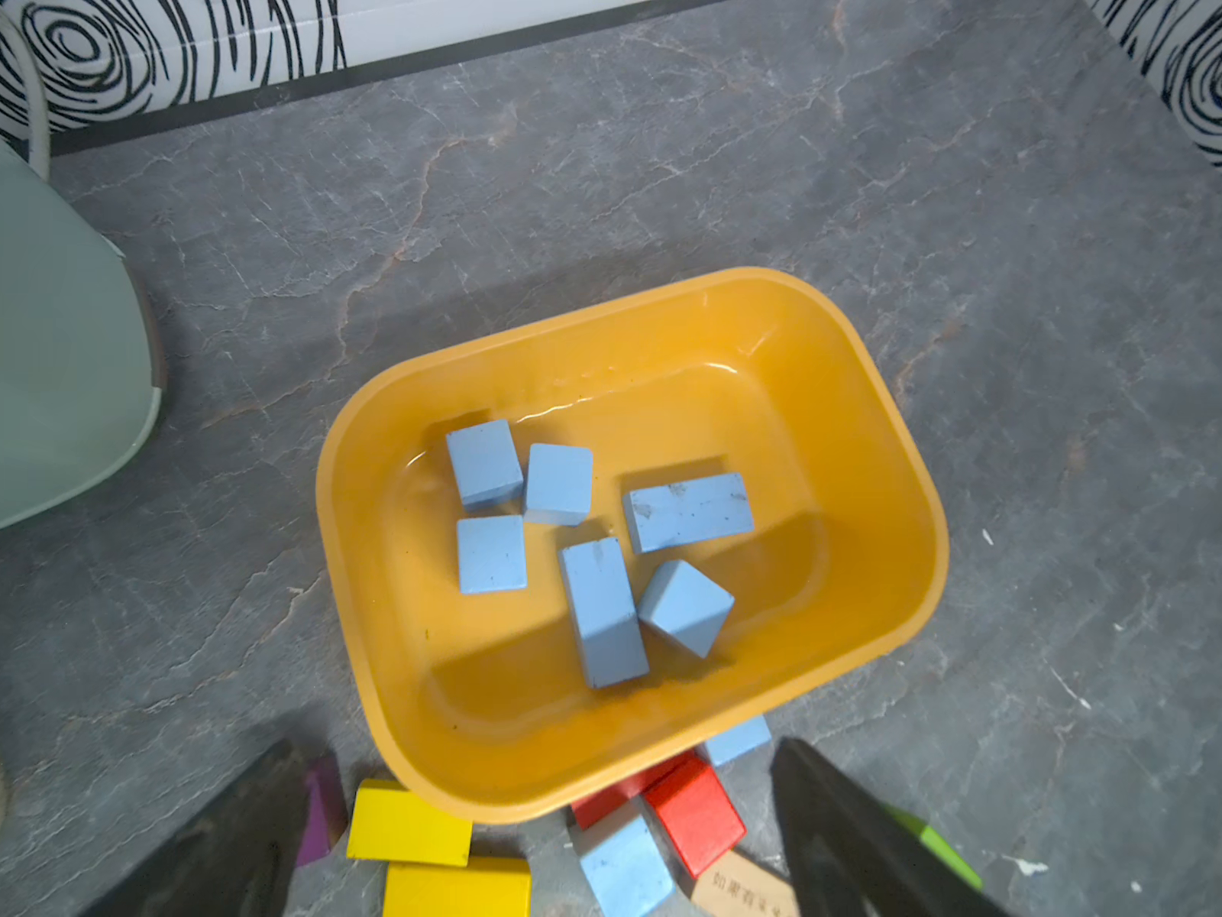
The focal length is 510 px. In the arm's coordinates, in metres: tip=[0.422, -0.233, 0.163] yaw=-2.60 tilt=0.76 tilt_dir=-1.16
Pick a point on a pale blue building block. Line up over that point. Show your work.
Pale blue building block: at (559, 466)
Going straight down, the gripper lands at: (495, 674)
Error right in the image ≈ 0.027 m
Error up in the image ≈ 0.087 m
Image right, in the arm's axes = (cos(yaw), sin(yaw)) = (cos(-2.60), sin(-2.60)) = (-0.857, -0.516)
Image up, in the arm's axes = (-sin(yaw), cos(yaw)) = (0.516, -0.857)
Move = error right · image right + error up · image up = 0.027 · (-0.857, -0.516) + 0.087 · (0.516, -0.857) = (0.022, -0.088) m
Target = tip + move = (0.422, -0.233) + (0.022, -0.088) = (0.444, -0.321) m
Distance to move = √(0.022² + (-0.088)²) = 0.091 m
Lined up before moving (within 0.02 m)? 0.091 ≥ 0.02, so no
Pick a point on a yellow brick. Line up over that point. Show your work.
Yellow brick: at (401, 829)
Going straight down, the gripper lands at: (495, 674)
Error right in the image ≈ -0.038 m
Error up in the image ≈ -0.055 m
Image right, in the arm's axes = (cos(yaw), sin(yaw)) = (cos(-2.60), sin(-2.60)) = (-0.857, -0.516)
Image up, in the arm's axes = (-sin(yaw), cos(yaw)) = (0.516, -0.857)
Move = error right · image right + error up · image up = -0.038 · (-0.857, -0.516) + (-0.055) · (0.516, -0.857) = (0.004, 0.067) m
Target = tip + move = (0.422, -0.233) + (0.004, 0.067) = (0.426, -0.166) m
Distance to move = √(0.004² + 0.067²) = 0.067 m
Lined up before moving (within 0.02 m)? 0.067 ≥ 0.02, so no
